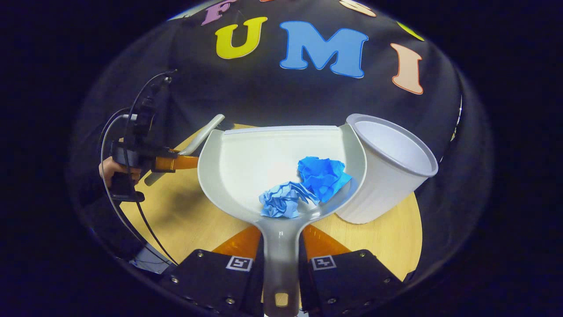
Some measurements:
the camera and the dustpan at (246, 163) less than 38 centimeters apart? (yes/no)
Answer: yes
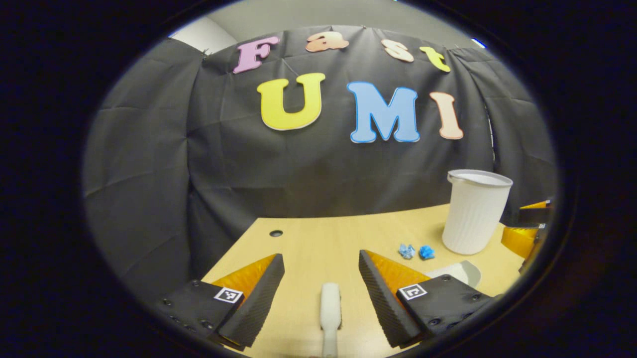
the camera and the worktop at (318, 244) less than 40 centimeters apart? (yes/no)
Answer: no
